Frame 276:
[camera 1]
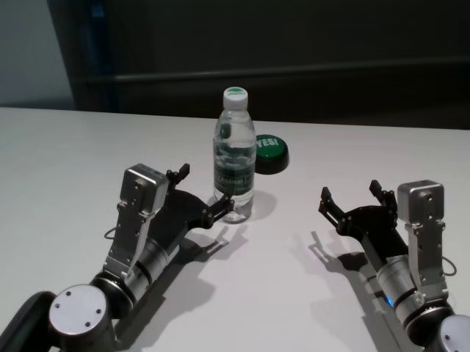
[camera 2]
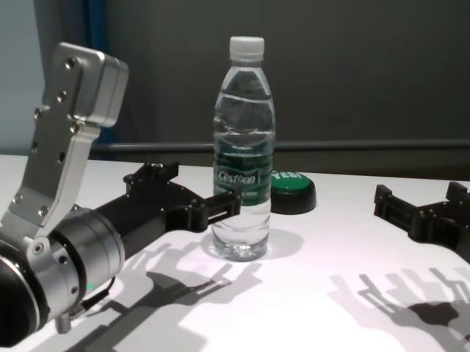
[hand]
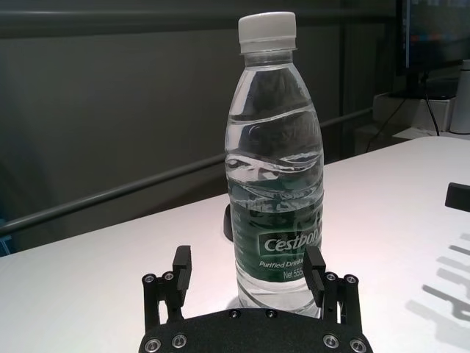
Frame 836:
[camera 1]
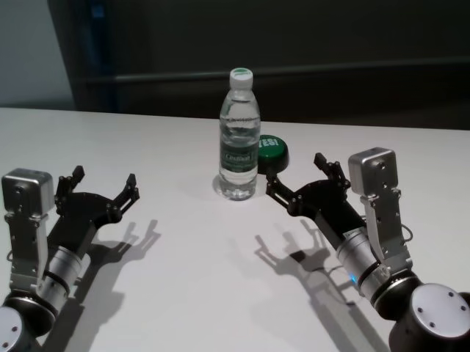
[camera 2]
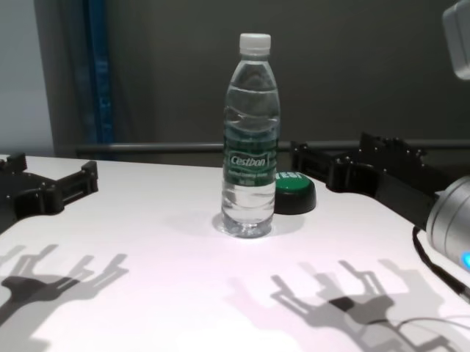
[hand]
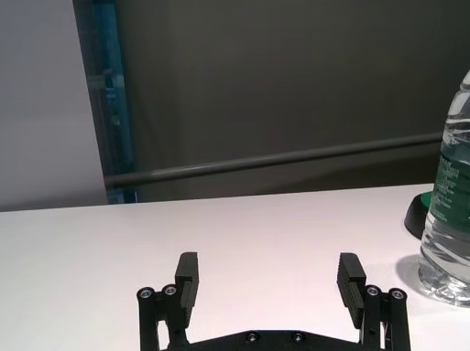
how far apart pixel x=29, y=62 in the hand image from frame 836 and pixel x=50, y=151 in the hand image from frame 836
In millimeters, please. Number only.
111
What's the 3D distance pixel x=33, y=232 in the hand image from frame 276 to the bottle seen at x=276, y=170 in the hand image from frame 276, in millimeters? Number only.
845
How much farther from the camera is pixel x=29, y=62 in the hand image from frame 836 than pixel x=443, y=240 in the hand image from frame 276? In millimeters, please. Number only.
106
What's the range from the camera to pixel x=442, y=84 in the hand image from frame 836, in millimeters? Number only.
1018
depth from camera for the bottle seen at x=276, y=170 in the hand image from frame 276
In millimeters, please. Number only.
165
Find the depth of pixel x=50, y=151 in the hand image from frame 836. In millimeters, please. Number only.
468
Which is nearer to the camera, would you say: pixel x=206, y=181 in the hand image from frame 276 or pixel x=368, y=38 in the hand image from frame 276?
pixel x=206, y=181 in the hand image from frame 276
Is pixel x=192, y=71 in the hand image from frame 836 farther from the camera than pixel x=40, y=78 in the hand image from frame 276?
yes
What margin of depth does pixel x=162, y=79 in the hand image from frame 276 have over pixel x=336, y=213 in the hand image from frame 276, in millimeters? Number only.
452
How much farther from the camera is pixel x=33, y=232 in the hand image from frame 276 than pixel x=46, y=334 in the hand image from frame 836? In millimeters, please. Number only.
493
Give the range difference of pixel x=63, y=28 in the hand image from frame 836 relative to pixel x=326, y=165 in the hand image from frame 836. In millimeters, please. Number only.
-622
